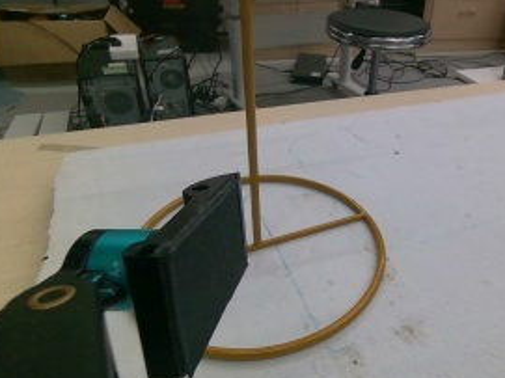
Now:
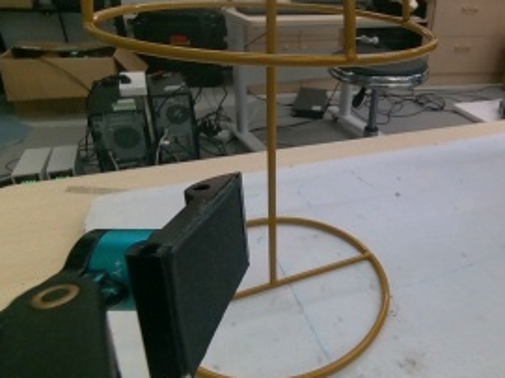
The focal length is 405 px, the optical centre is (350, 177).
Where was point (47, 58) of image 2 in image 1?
[35, 21]
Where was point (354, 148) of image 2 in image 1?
[351, 105]
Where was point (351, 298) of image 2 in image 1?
[343, 261]
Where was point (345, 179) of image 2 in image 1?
[340, 137]
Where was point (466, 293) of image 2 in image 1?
[470, 255]
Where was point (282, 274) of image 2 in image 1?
[268, 235]
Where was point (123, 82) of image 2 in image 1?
[114, 45]
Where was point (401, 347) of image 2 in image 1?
[398, 313]
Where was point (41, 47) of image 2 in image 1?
[29, 9]
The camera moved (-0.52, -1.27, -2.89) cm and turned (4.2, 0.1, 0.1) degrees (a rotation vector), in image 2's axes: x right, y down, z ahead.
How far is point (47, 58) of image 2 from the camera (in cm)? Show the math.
Same point in image 1: (35, 21)
Lens distortion: small
With the camera's turn undone = (35, 21) rotated by (-4.2, -0.1, -0.1) degrees = (41, 55)
Parallax in x = 41 - 47 = -6 px, too small to triangulate
Depth ≈ 205.2 cm
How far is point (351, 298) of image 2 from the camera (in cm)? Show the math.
Same point in image 1: (343, 261)
Lens distortion: small
With the camera's turn undone = (343, 261) rotated by (-4.2, -0.1, -0.1) degrees = (342, 293)
Parallax in x = 342 - 351 = -9 px, too small to triangulate
Depth ≈ 27.9 cm
